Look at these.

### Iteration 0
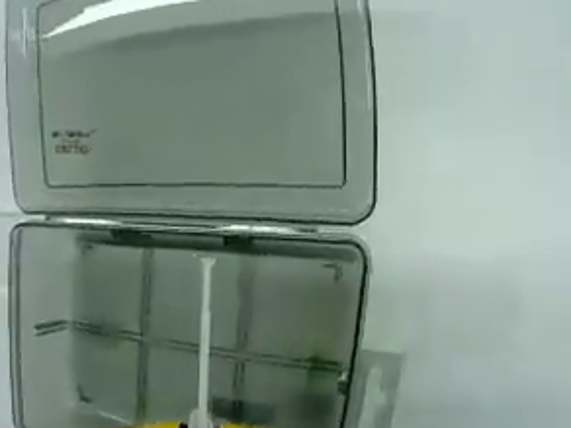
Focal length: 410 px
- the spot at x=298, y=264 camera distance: 189mm
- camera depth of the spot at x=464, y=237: 178mm
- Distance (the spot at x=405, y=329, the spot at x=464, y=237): 49mm

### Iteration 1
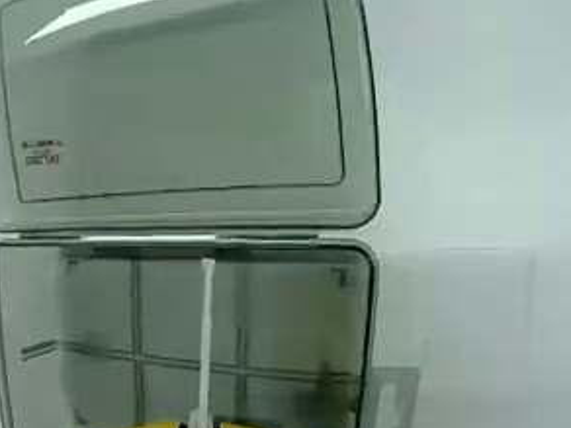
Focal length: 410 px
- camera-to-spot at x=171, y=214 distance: 147mm
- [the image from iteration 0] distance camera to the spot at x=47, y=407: 179mm

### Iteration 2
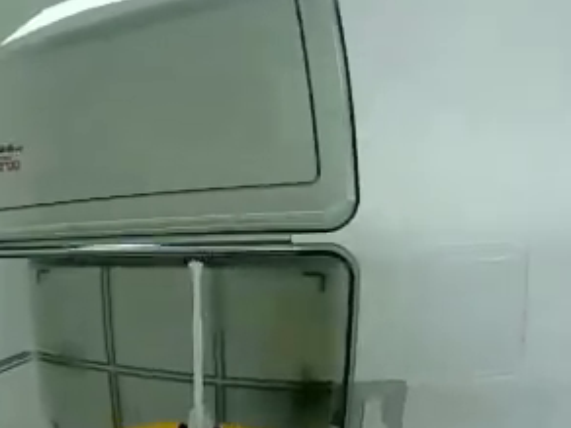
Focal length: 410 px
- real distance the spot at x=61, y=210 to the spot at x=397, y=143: 131mm
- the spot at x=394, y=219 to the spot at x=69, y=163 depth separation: 23mm

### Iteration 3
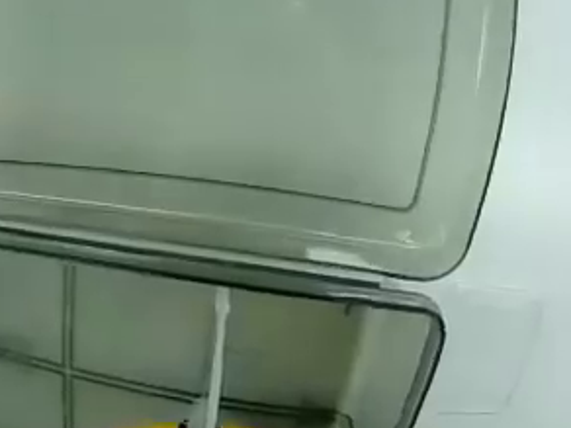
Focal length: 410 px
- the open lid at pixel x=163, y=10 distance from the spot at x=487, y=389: 173mm
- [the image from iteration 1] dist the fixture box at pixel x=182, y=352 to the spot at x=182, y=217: 72mm
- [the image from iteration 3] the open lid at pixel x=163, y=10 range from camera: 79mm
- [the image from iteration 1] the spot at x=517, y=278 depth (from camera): 156mm
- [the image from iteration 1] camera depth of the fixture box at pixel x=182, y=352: 179mm
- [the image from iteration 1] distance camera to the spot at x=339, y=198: 133mm
